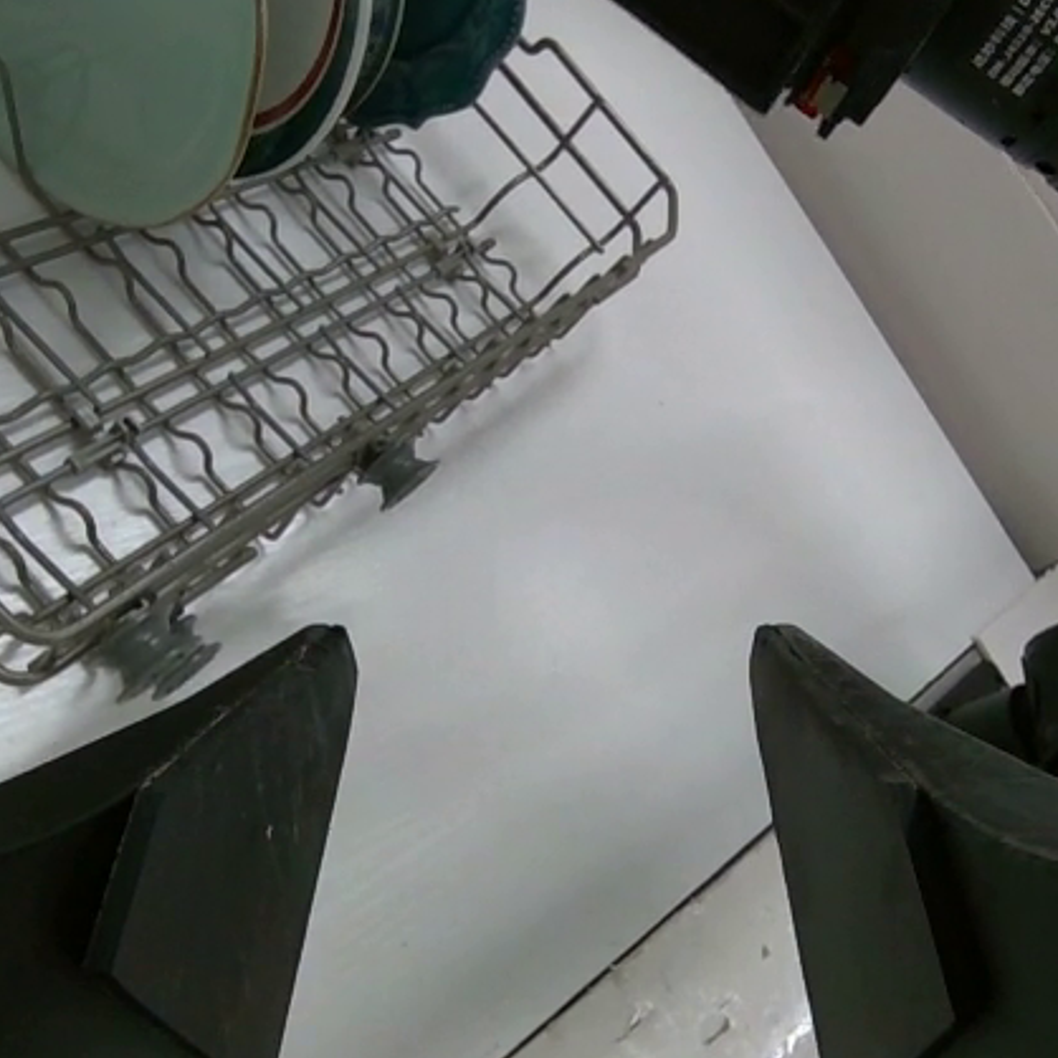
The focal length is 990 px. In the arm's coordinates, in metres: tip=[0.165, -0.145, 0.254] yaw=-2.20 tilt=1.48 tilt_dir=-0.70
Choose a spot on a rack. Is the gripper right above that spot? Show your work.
Rack: pixel (120, 406)
Where the gripper would land: (133, 925)
Error right in the picture: about -0.052 m
Error up in the picture: about 0.191 m
Picture right, in the arm's axes = (cos(yaw), sin(yaw)) = (cos(-2.20), sin(-2.20)) = (-0.589, -0.808)
Picture up, in the arm's axes = (-sin(yaw), cos(yaw)) = (0.808, -0.589)
Move = error right * picture right + error up * picture up = -0.052 * (-0.589, -0.808) + 0.191 * (0.808, -0.589) = (0.185, -0.070) m
Target = tip + move = (0.165, -0.145) + (0.185, -0.070) = (0.350, -0.215) m
Distance to move = sqrt(0.185^2 + (-0.070)^2) = 0.198 m
Lined up (within 0.02 m)? 0.198 >= 0.02, so no
